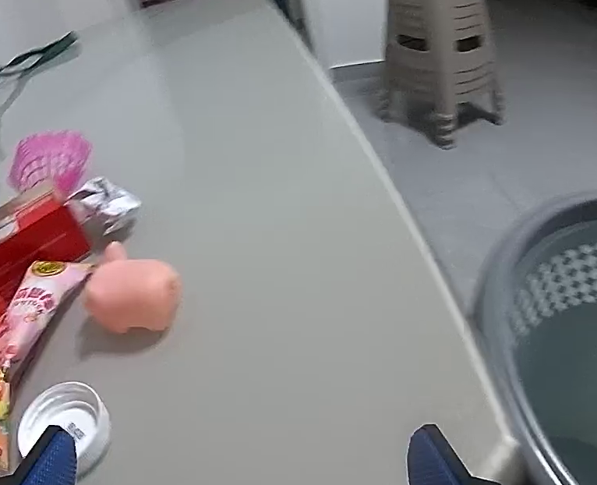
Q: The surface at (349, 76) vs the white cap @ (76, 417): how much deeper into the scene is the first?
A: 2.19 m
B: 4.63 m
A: A
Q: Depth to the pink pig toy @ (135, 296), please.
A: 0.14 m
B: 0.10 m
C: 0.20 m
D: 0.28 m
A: C
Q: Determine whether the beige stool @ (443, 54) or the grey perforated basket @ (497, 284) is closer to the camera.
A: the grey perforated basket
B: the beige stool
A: A
